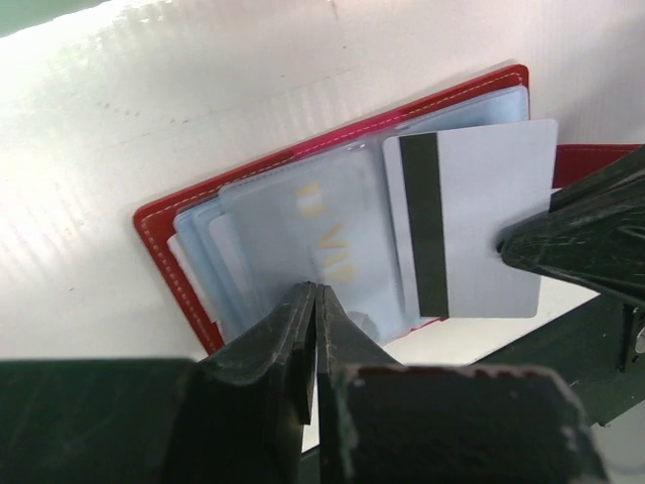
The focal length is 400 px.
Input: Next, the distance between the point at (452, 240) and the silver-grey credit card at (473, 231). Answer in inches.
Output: roughly 0.3 inches
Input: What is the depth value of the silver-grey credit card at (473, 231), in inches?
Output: roughly 5.9 inches
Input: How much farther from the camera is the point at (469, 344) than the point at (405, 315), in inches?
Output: roughly 1.4 inches
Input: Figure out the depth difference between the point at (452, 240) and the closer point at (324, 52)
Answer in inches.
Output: roughly 0.9 inches
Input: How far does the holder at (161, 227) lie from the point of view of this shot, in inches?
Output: roughly 5.3 inches
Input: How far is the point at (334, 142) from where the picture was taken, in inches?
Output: roughly 5.6 inches
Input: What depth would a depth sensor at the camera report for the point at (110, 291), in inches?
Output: roughly 5.5 inches
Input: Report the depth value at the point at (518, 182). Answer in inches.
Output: roughly 5.3 inches
